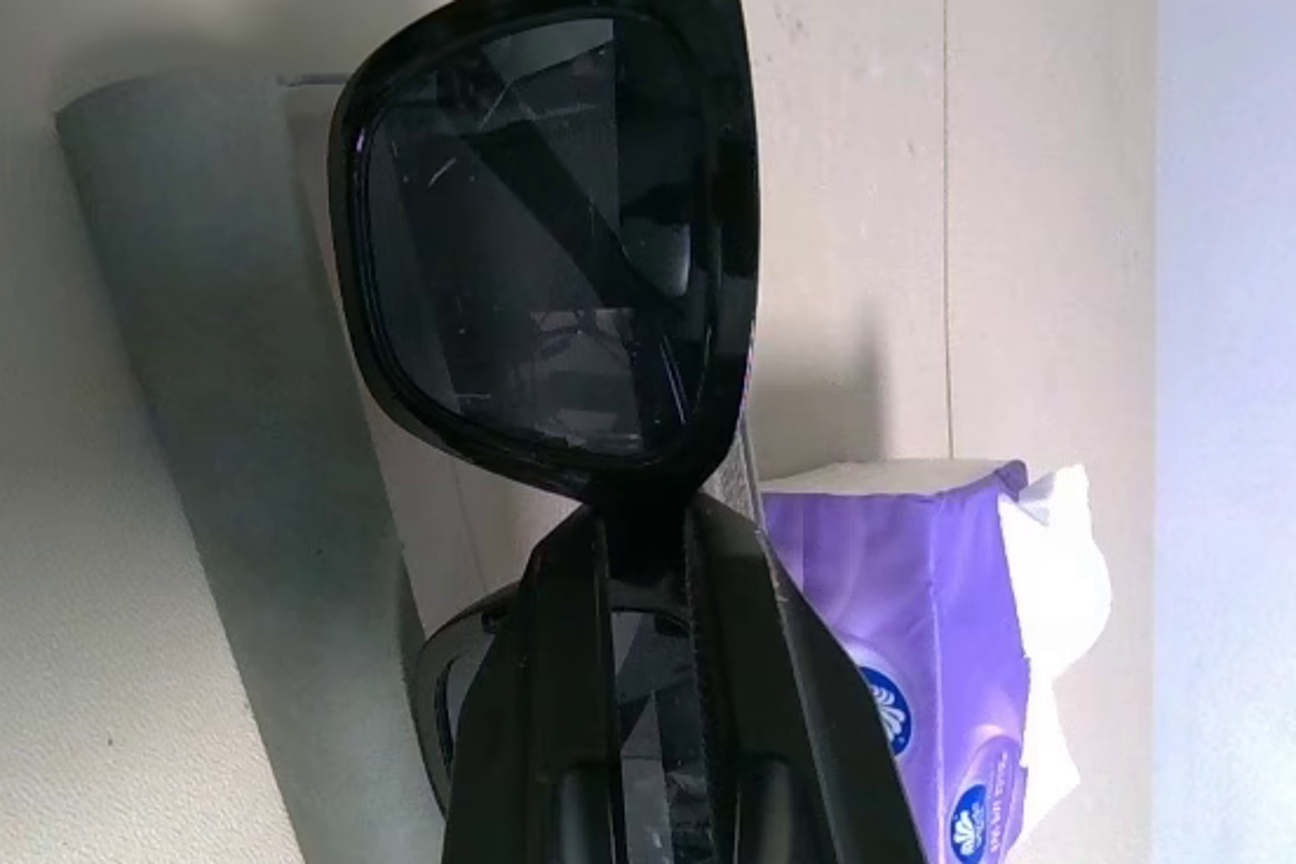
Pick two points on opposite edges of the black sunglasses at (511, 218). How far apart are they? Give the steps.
Actual span ≈ 5.6 cm
Edge pixels: (333, 229), (759, 205)
Span in pixels = √((759 - 333)² + (229 - 205)²) = 427 px
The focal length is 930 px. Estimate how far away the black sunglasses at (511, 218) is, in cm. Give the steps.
Distance = focal length · actual span / span in pixels = 930 · 5.6 / 427 = 12.2 cm
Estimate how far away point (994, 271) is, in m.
0.448
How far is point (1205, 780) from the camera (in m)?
0.753
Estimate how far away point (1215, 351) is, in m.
0.730
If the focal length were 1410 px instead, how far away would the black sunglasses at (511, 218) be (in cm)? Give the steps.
Distance = focal length · actual span / span in pixels = 1410 · 5.6 / 427 = 18.5 cm
